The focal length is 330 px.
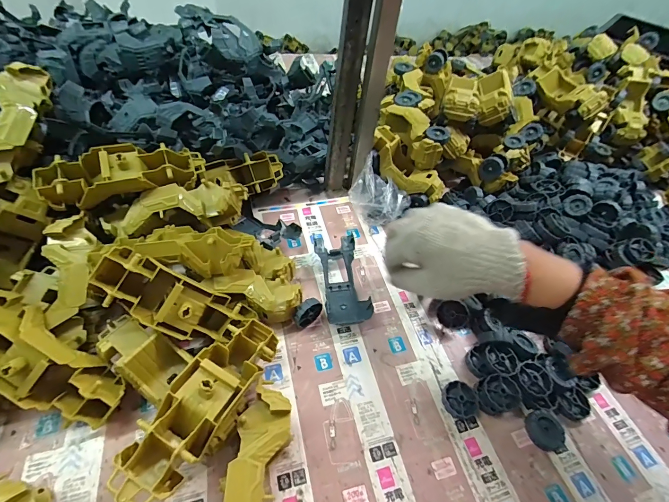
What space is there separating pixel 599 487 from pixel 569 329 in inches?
8.00

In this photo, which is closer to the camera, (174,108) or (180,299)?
(180,299)

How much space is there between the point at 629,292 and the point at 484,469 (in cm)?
22.6

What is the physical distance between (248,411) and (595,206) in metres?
0.58

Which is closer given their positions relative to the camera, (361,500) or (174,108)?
(361,500)

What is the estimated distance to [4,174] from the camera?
0.36 m

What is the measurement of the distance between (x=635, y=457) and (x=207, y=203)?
575 millimetres

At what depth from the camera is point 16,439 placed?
13.03 inches

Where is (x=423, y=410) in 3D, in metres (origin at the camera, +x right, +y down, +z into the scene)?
(0.100, 0.180, 0.377)

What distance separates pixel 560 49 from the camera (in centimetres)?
82.4

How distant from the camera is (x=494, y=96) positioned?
566 millimetres

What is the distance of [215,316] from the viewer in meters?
0.39

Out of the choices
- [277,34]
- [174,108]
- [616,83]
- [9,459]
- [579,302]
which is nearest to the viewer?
[579,302]

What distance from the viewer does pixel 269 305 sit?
0.39 m

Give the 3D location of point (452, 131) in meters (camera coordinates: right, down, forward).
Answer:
(0.194, -0.196, 0.550)

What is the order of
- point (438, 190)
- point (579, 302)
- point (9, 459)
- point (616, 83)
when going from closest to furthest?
point (579, 302)
point (9, 459)
point (438, 190)
point (616, 83)

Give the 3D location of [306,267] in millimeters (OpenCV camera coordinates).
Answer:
(-41, 25, 488)

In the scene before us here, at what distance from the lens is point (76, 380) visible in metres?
0.32

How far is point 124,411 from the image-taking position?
13.84 inches

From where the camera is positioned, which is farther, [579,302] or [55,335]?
[55,335]

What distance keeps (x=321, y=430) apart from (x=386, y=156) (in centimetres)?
40.7

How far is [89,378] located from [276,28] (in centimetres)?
196.6

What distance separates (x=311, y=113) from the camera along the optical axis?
1.969 ft
